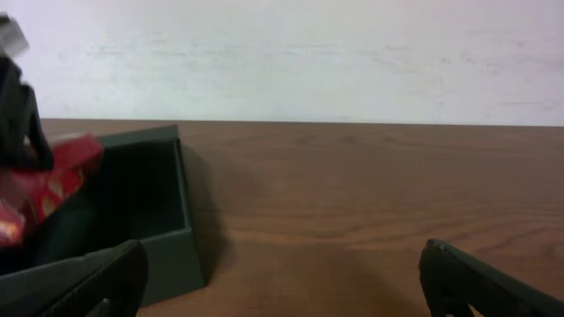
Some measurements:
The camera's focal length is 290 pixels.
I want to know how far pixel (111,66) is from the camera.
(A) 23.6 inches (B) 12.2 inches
(A)
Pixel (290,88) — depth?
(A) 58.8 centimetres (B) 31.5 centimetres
(A)
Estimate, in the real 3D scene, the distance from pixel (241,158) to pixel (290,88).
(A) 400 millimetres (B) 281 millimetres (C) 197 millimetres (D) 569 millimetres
(C)
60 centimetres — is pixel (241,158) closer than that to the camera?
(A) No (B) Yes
(B)
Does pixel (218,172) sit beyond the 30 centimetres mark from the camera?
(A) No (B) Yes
(B)
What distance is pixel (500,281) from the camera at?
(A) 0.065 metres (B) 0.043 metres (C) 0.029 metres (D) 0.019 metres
(A)
